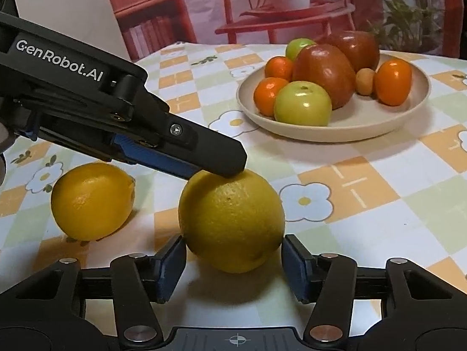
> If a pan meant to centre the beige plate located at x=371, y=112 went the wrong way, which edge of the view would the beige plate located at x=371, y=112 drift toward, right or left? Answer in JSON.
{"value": "right"}
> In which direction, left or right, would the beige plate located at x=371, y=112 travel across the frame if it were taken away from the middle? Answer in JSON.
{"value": "right"}
